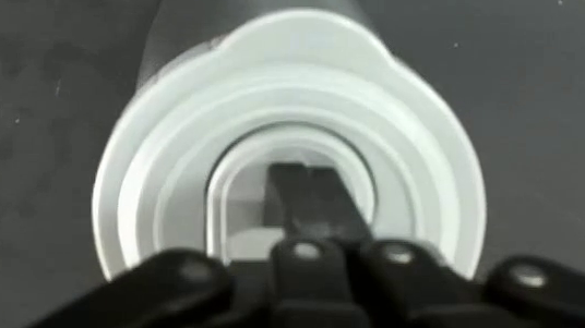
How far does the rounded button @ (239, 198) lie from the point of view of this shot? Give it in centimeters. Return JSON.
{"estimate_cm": 18.0}
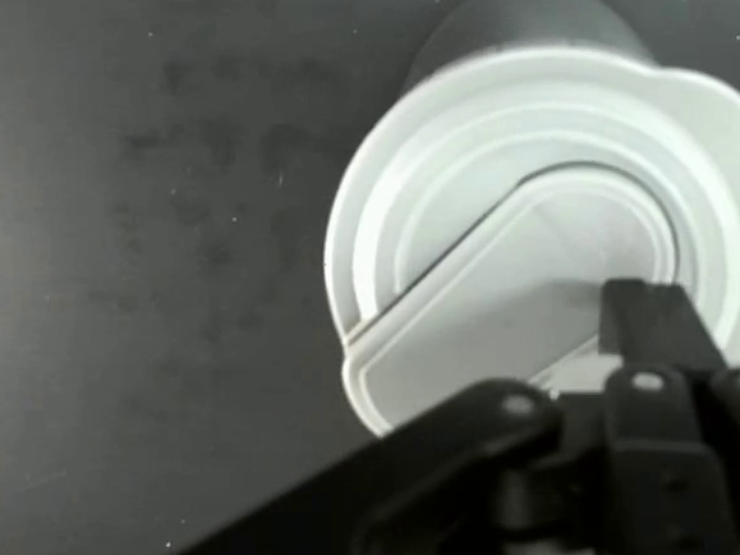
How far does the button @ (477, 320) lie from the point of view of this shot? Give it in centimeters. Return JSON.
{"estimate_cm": 18.4}
